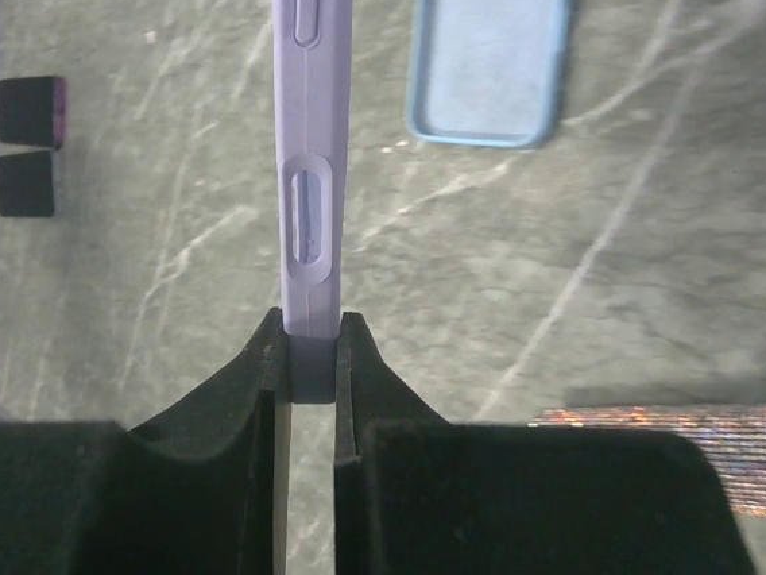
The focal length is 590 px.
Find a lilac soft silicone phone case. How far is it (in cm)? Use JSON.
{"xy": [300, 72], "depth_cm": 9.7}
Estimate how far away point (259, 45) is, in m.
0.39
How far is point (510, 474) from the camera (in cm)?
3.2
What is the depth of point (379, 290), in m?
0.34
